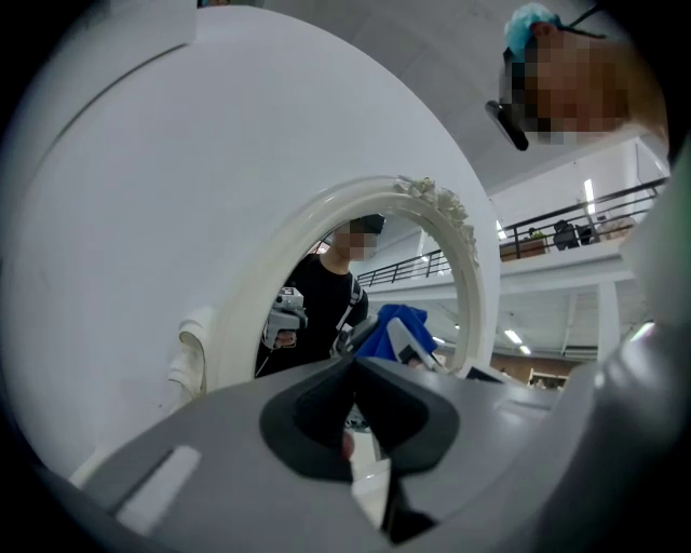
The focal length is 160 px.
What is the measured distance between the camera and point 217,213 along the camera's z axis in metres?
0.15

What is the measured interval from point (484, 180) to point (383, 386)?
469.8cm

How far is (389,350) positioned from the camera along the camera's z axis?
0.700 feet

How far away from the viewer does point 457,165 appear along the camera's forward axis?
50.5cm

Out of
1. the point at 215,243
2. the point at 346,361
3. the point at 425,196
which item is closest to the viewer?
the point at 346,361

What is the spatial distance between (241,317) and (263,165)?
0.19 m

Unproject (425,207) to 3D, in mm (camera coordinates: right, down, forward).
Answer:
(157, -145, 303)

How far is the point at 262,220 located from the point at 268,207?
0.060 feet

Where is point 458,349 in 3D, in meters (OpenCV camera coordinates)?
(0.287, 0.189, 0.365)

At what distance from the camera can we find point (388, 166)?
273 millimetres

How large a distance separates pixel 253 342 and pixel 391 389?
15.9 centimetres

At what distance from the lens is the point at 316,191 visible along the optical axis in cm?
20.2

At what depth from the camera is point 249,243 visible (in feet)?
0.54

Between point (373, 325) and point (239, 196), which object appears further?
point (373, 325)

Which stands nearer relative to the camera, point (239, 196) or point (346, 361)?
point (346, 361)

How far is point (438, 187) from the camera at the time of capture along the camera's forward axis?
0.30 metres

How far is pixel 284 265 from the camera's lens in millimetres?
175
